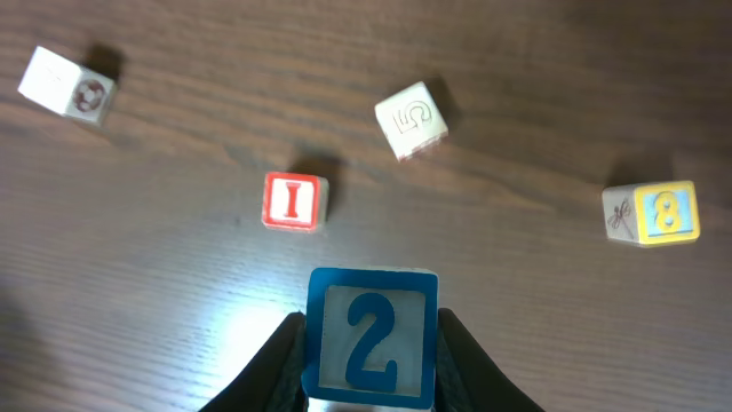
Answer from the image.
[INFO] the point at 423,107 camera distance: 20 cm
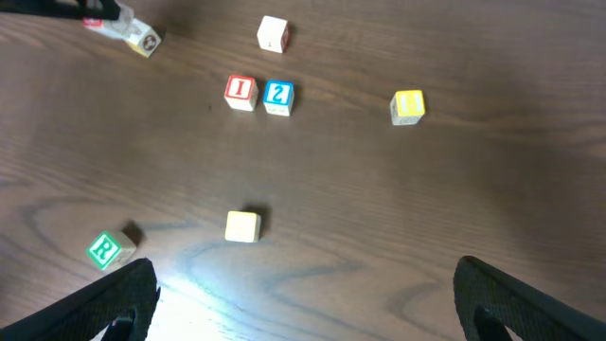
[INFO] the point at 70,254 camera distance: 36 cm
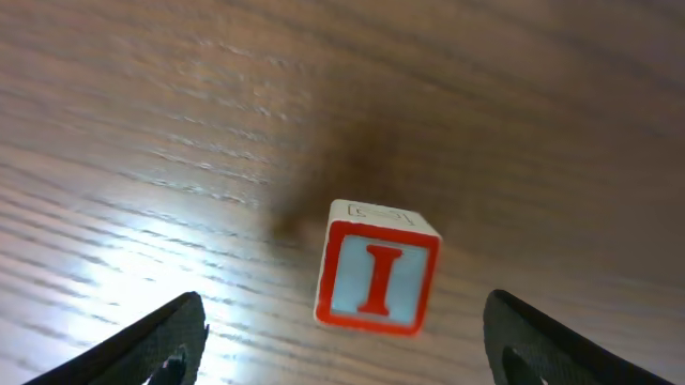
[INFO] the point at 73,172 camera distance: 12 cm
